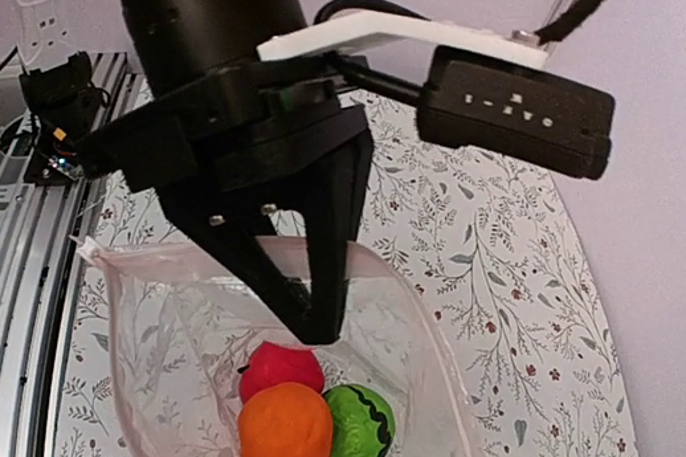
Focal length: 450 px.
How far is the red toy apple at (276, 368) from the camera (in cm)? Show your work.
Actual span ≈ 6.5 cm
Edge pixels: (243, 373), (317, 364)
Apparent span = √((317 − 243)² + (373 − 364)²) = 75 px
Depth = focal length × actual span ÷ apparent span = 450 × 6.5 ÷ 75 = 39.0 cm
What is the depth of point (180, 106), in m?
0.096
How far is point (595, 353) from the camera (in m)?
0.517
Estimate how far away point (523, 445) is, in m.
0.439
